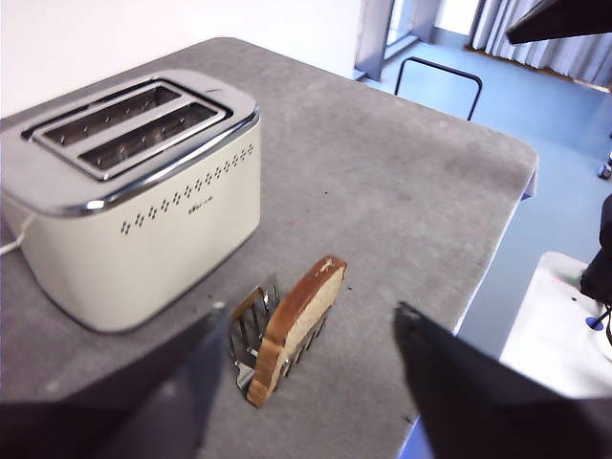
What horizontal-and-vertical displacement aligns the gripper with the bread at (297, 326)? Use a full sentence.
The end effector points straight at the bread at (297, 326) after shifting 0.01 meters left and 0.12 meters down.
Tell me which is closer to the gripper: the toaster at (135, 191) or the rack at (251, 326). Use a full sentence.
Comparing the toaster at (135, 191) with the rack at (251, 326), the fingertips are nearer to the toaster.
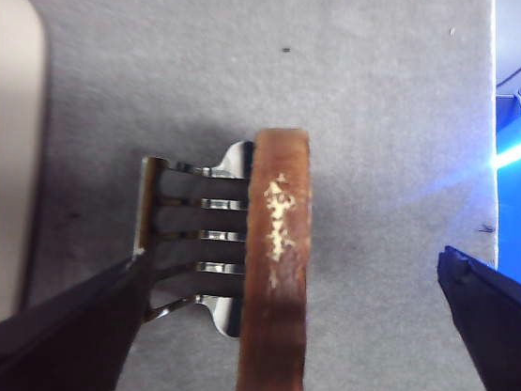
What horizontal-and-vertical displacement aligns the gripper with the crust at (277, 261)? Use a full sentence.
The end effector points straight at the crust at (277, 261) after shifting 0.01 meters left and 0.01 meters up.
